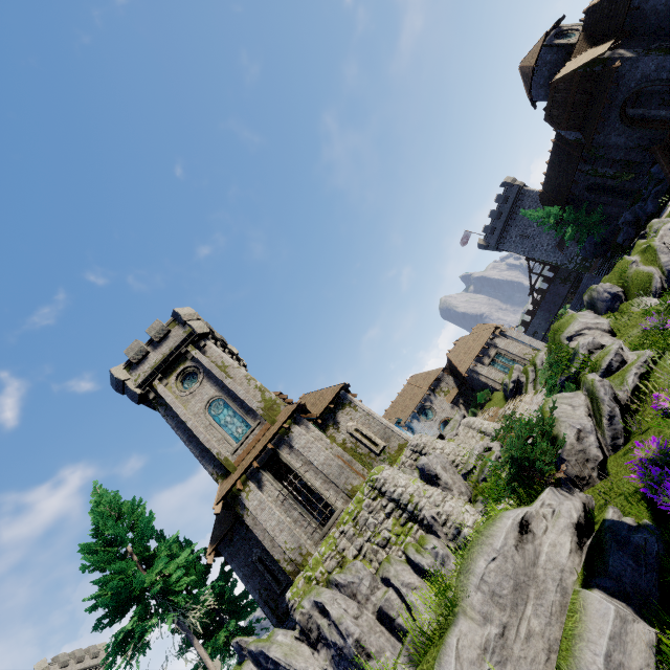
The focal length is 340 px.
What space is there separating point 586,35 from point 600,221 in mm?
17315

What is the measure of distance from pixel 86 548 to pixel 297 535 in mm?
11131

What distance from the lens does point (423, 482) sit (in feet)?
50.7

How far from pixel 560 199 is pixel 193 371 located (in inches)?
1634

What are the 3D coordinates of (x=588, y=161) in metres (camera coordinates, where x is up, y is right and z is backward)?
(16.92, 24.79, -32.72)

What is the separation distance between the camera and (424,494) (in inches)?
579

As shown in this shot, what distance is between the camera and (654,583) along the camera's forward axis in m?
5.04

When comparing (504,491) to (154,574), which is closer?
(504,491)

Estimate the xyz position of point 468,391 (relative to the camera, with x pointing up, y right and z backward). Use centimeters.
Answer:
(-643, 1531, -3844)

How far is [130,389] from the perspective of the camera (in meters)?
24.0

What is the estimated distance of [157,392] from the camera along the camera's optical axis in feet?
79.6

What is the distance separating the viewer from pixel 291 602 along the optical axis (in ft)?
47.4

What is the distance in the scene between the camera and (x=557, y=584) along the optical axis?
5465 mm

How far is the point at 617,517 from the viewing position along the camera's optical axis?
6180 mm

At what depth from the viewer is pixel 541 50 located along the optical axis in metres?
29.5

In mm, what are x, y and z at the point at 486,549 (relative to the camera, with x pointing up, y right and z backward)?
(-3615, 2554, -5656)

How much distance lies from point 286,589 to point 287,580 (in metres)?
0.42

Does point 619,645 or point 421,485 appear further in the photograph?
point 421,485

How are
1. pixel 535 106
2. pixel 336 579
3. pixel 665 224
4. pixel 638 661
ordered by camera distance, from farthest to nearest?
pixel 535 106 > pixel 665 224 > pixel 336 579 > pixel 638 661

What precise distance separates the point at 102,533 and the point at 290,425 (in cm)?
1129

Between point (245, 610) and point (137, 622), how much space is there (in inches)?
284

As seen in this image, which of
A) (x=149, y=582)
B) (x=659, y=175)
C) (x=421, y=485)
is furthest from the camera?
(x=659, y=175)
